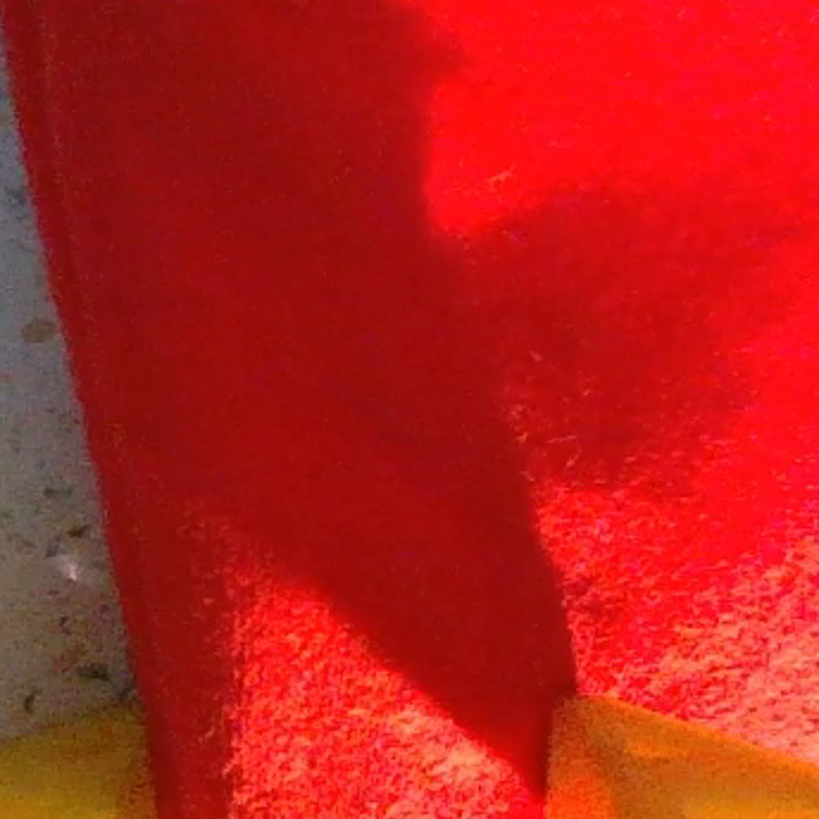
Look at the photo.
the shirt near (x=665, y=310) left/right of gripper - right
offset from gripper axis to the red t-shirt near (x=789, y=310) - 4 centimetres to the right; 4 centimetres up
